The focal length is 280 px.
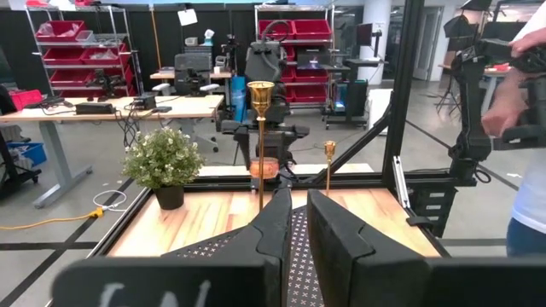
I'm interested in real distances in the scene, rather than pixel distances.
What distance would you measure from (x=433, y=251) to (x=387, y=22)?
4.842 metres

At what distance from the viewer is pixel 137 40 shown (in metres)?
4.129

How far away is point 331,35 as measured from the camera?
14.271 ft

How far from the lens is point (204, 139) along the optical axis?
3233mm

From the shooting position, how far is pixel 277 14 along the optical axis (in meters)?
4.303

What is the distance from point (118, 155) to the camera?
3364 mm

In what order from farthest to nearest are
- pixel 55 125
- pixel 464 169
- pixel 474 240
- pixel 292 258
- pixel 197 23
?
pixel 197 23 > pixel 55 125 > pixel 474 240 > pixel 464 169 > pixel 292 258

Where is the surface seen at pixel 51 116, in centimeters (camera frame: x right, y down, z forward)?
(-171.2, -30.7, 209.1)

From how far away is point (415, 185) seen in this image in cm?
86.0

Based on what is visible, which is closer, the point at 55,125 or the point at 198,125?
the point at 55,125

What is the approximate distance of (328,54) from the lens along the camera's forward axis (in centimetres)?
443.7

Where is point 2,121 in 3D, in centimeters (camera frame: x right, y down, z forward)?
(-214.5, -27.6, 215.6)

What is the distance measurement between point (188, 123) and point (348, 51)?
3130 millimetres

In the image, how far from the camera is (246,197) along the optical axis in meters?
0.807

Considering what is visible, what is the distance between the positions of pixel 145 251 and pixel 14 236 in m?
2.210

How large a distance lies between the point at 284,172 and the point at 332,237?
0.800 m

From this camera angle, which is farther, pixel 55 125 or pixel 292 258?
pixel 55 125
